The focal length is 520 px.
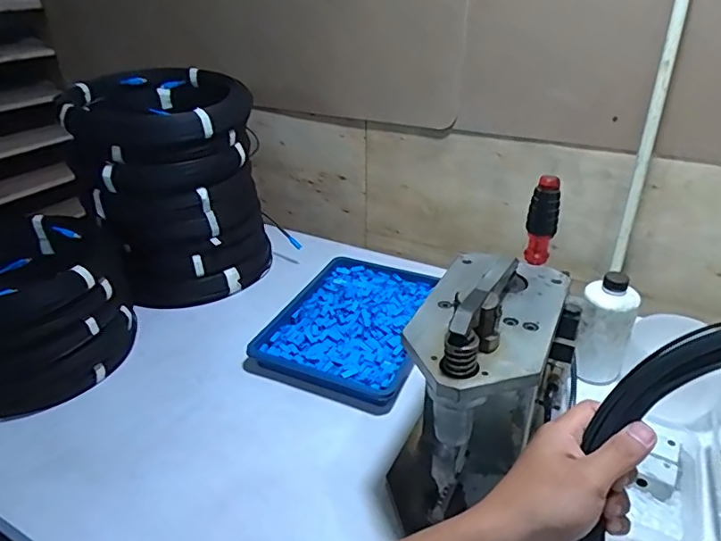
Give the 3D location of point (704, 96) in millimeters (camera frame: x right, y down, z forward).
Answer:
(530, -267, 806)

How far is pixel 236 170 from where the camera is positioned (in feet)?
2.876

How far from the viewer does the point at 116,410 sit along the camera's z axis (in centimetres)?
71.4

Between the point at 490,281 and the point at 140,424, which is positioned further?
the point at 140,424

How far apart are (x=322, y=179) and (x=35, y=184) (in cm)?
82.0

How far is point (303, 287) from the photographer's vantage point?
0.922m

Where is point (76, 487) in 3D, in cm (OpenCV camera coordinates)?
(-33.1, 25.3, 61.0)

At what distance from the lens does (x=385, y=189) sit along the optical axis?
1.171 m

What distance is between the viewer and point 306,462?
0.643 metres

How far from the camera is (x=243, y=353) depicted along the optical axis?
80.4 cm

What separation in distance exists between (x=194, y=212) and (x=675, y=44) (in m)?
0.764

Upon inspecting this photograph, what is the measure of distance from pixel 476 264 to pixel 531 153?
0.448 meters

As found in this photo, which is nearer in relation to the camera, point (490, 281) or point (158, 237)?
point (490, 281)

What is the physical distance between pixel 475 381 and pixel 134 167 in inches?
23.56

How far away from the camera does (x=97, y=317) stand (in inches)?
27.72

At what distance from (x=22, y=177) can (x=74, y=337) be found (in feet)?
3.186

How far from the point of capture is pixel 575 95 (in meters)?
0.908

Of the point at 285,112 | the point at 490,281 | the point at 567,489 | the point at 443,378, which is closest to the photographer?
the point at 567,489

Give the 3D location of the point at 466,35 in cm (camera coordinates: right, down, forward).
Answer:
(18.3, -40.8, 90.8)

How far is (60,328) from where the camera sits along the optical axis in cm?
65.1

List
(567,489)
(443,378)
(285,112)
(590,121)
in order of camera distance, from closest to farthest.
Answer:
(567,489), (443,378), (590,121), (285,112)

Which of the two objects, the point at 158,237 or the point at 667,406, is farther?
the point at 158,237

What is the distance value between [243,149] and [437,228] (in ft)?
1.450
